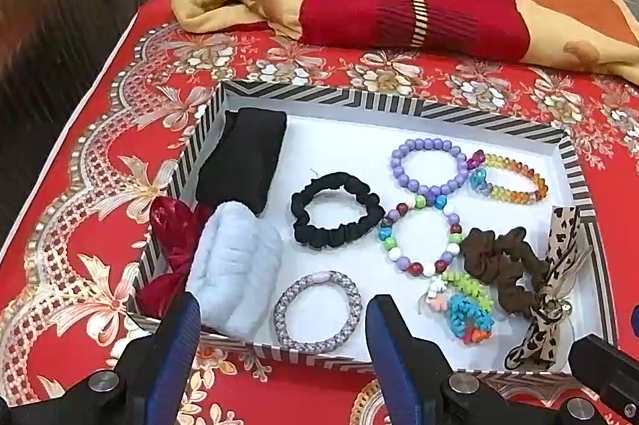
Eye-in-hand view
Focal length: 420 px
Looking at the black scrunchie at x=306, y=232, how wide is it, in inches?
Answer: Approx. 2.6 inches.
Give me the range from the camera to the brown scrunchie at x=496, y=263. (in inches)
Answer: Approx. 10.3 inches.
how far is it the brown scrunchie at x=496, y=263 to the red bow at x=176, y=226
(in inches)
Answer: Approx. 8.8 inches.
